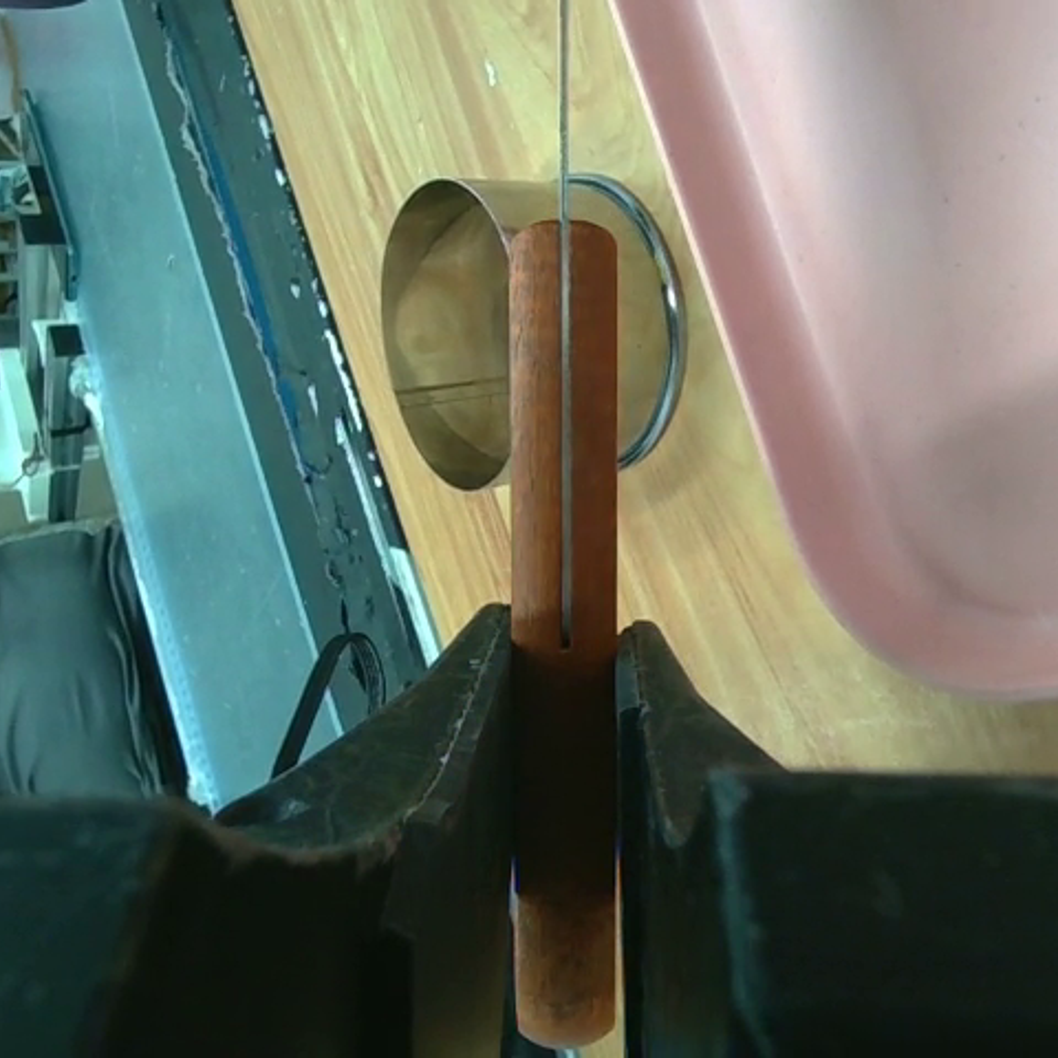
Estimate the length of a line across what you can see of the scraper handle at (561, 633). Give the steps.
Actual size ≈ 1.3 cm
Edges: (512, 633), (616, 633)
Size in pixels = 616 - 512 = 104 px
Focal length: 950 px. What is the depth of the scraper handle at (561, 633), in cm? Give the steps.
Depth = focal length × actual size / size in pixels = 950 × 1.3 / 104 = 11.9 cm
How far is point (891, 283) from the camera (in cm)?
15.0
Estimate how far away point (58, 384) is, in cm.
84.6
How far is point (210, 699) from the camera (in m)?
0.66
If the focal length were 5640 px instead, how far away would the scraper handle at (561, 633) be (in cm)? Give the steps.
Depth = focal length × actual size / size in pixels = 5640 × 1.3 / 104 = 70.5 cm
